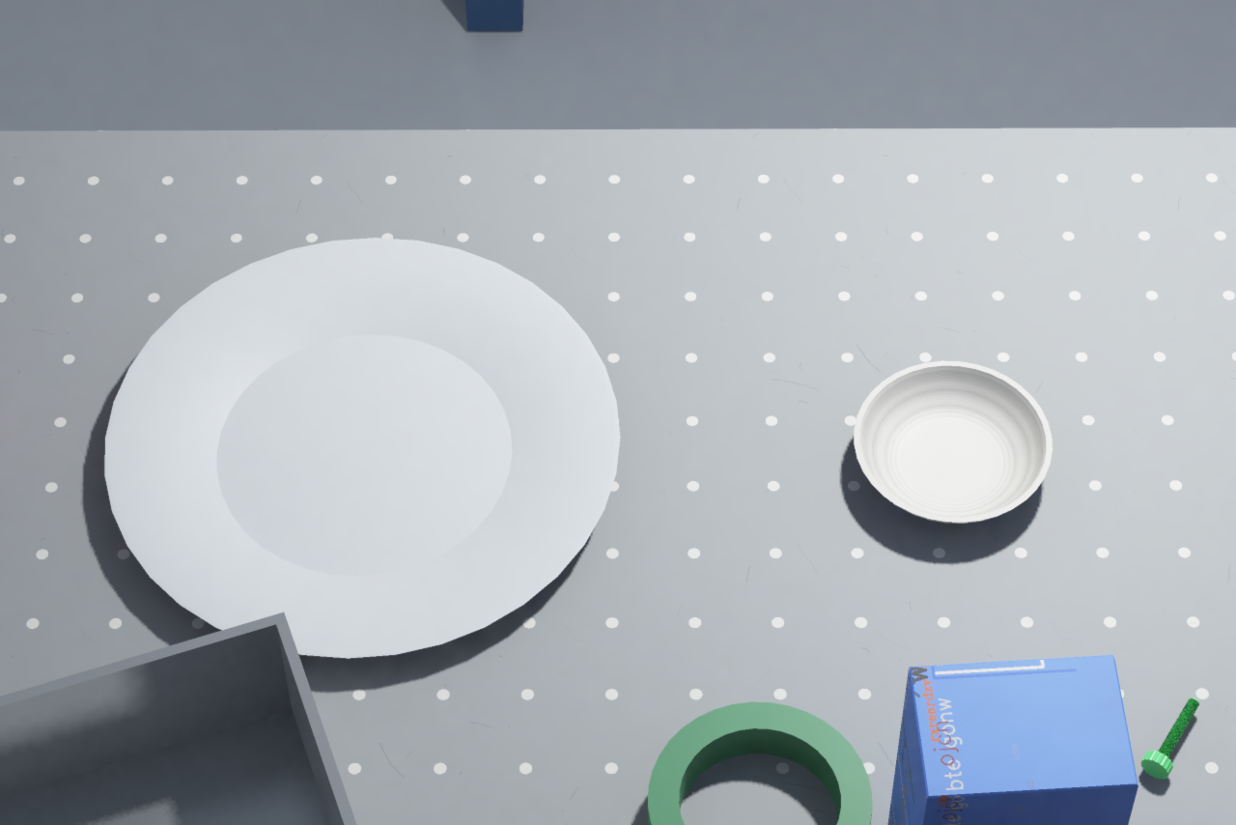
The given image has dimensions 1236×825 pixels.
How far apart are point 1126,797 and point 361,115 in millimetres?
1627

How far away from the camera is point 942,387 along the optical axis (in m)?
1.58

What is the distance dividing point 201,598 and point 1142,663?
18.29 inches

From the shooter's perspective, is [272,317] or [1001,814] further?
[272,317]

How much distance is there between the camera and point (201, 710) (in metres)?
1.46

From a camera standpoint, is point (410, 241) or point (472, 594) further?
point (410, 241)

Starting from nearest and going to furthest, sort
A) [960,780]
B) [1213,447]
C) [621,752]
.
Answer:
[960,780]
[621,752]
[1213,447]

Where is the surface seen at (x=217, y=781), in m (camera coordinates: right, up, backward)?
(-0.192, -0.176, -1.460)

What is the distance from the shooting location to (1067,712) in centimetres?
131.3

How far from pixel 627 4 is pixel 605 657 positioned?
1468 mm

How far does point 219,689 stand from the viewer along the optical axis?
1447mm

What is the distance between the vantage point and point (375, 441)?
5.167 feet

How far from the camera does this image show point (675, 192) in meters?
1.68

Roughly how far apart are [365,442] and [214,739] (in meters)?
0.19

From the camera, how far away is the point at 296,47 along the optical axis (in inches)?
112.25

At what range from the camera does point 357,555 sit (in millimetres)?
1534

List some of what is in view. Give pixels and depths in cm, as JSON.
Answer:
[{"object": "plate", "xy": [362, 445], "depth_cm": 157.3}, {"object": "bolt", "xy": [1161, 758], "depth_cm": 145.0}]

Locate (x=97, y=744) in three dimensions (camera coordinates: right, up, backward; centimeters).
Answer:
(-24.7, -15.7, -144.8)
